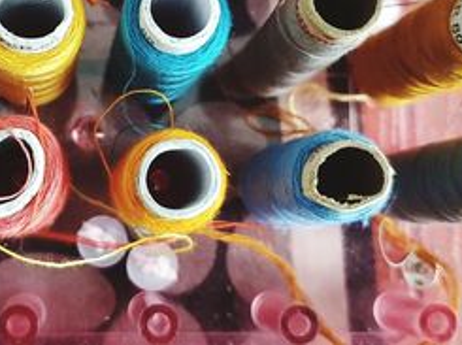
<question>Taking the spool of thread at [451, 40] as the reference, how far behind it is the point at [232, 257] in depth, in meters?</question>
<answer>0.041</answer>
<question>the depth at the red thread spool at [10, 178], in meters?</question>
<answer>0.275</answer>
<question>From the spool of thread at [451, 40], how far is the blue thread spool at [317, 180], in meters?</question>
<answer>0.043</answer>
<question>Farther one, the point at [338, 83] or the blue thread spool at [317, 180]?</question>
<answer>point at [338, 83]</answer>
